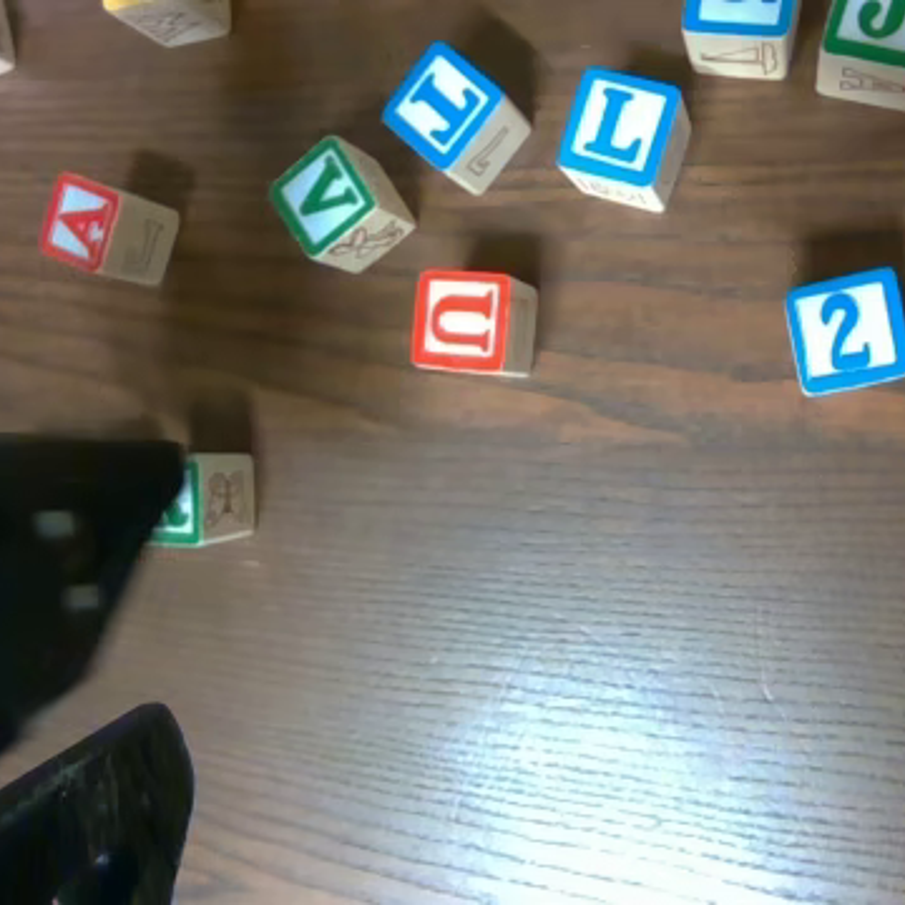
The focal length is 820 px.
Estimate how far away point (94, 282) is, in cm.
31.9
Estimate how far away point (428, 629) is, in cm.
29.0
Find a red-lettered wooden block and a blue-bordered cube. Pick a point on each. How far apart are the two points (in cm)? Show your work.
Red-lettered wooden block: at (476, 305), depth ≈ 24.8 cm
Blue-bordered cube: at (722, 46), depth ≈ 23.5 cm
Offset in the image plane ≈ 10.3 cm
Depth offset = 24.8 - 23.5 = 1.3 cm
Distance = √(offset in the image plane² + depth offset²) = √(10.3² + 1.3²) = 10.4 cm
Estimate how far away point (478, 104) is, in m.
0.245
